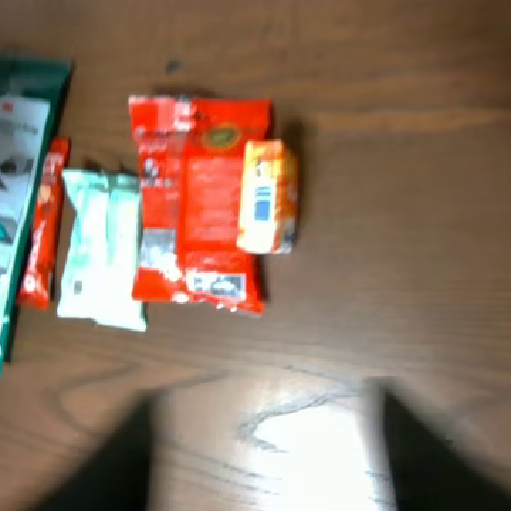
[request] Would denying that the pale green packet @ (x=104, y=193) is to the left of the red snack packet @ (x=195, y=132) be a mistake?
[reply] yes
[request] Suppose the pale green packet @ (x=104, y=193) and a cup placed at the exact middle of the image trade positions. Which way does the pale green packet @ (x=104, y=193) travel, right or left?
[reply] right
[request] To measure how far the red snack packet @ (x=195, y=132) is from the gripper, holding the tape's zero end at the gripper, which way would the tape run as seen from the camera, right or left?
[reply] left
